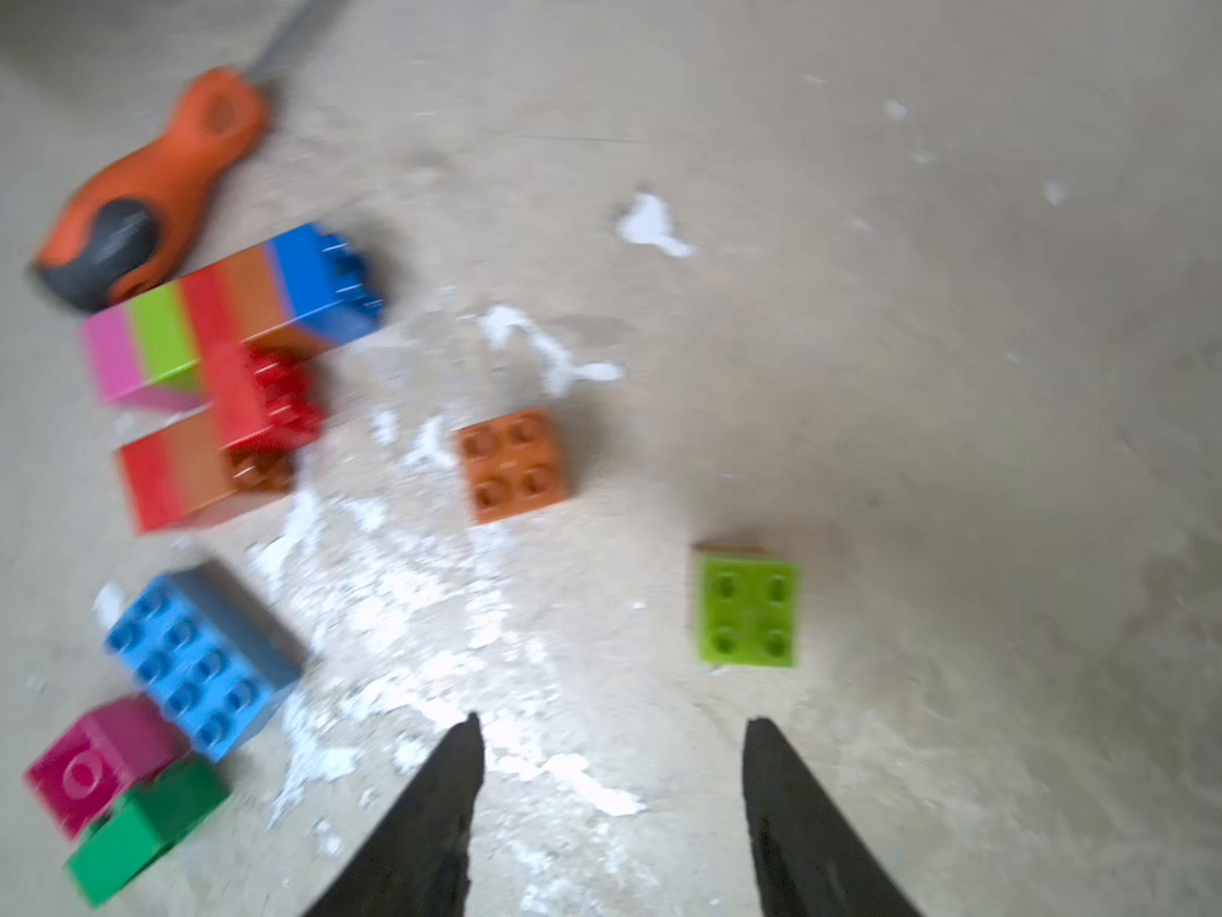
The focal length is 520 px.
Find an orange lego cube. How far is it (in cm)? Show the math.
Pixel: (511, 456)
Edge pixels: (466, 478), (560, 451)
Span in the image = √((560 − 466)² + (478 − 451)²) = 98 px
True span ≈ 3.3 cm
Distance = focal length × true span ÷ span in the image = 520 × 3.3 ÷ 98 = 17.5 cm
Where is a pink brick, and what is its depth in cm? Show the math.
Pixel: (118, 746)
Edge pixels: (75, 721), (126, 788)
Span in the image = √((126 − 75)² + (788 − 721)²) = 84 px
True span ≈ 3.1 cm
Distance = focal length × true span ÷ span in the image = 520 × 3.1 ÷ 84 = 19.2 cm
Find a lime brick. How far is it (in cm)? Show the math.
Pixel: (750, 587)
Edge pixels: (699, 607), (797, 612)
Span in the image = √((797 − 699)² + (612 − 607)²) = 98 px
True span ≈ 3.2 cm
Distance = focal length × true span ÷ span in the image = 520 × 3.2 ÷ 98 = 17.0 cm
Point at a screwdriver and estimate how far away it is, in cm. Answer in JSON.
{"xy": [124, 234], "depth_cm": 19.7}
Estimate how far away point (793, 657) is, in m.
0.167
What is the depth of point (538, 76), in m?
0.222
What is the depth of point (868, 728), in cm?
20.1
